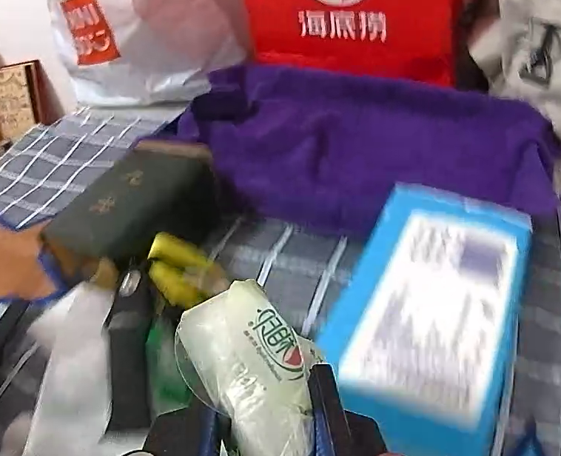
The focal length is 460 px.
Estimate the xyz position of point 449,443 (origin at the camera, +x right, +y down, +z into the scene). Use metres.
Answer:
(0.068, 0.084, 0.157)

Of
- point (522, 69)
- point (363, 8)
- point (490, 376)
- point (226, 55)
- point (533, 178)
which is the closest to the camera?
point (490, 376)

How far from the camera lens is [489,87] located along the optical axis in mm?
451

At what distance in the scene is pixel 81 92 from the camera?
577 millimetres

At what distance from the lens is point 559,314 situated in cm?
25.4

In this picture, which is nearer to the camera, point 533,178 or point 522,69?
point 533,178

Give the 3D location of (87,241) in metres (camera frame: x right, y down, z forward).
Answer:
(-0.120, 0.007, 0.267)

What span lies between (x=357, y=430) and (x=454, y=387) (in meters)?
0.11

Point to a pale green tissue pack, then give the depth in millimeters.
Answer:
(257,371), 110 millimeters

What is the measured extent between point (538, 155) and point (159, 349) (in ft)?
1.06

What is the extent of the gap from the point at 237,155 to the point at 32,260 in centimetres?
20.8

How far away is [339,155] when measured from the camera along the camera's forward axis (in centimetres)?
40.6

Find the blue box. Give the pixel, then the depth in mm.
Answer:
(434,305), 206 mm

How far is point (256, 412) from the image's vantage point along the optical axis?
103mm

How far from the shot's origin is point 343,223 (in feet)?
1.04

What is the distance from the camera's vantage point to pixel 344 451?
3.15 inches

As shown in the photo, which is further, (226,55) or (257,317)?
(226,55)

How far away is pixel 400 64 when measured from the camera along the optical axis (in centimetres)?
44.3

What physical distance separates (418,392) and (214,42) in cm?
45.6
